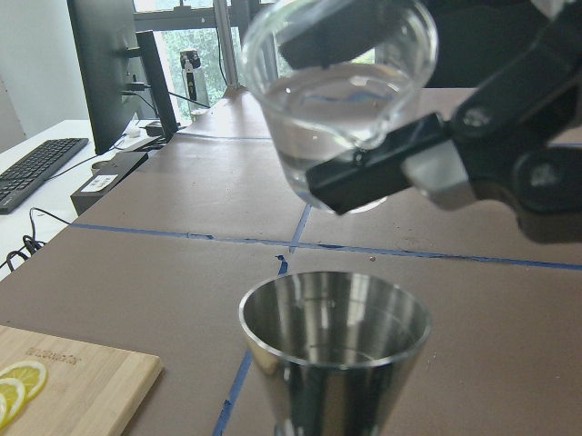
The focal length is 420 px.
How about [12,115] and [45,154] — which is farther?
[12,115]

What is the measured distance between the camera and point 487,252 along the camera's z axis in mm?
576

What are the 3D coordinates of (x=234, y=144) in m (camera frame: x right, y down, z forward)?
(-0.133, -0.176, 0.983)

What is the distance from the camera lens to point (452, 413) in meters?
0.385

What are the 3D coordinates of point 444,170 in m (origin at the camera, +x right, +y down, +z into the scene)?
(0.038, -0.012, 0.105)

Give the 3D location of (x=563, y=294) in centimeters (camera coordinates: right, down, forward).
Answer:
(32.2, 8.8, 50.0)

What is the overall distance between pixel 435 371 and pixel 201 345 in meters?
0.252

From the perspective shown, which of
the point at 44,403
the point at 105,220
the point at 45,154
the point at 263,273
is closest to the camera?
the point at 44,403

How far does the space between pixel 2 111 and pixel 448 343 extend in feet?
7.646

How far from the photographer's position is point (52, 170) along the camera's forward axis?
3.844 ft

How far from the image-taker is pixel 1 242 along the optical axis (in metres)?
0.887

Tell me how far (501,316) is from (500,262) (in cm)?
10.2

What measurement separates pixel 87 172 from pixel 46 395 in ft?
2.861

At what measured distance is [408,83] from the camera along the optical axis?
12.2cm

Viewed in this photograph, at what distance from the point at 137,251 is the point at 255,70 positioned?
573 mm

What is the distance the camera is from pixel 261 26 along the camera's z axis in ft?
0.420

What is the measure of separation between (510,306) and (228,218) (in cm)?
43.2

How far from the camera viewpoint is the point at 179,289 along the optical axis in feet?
1.851

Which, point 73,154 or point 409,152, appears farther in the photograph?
point 73,154

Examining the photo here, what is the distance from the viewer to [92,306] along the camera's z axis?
0.550 meters

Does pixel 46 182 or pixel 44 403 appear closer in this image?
pixel 44 403

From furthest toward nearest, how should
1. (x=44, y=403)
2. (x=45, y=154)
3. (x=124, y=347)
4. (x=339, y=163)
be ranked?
(x=45, y=154) → (x=124, y=347) → (x=44, y=403) → (x=339, y=163)

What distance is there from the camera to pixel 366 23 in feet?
0.412
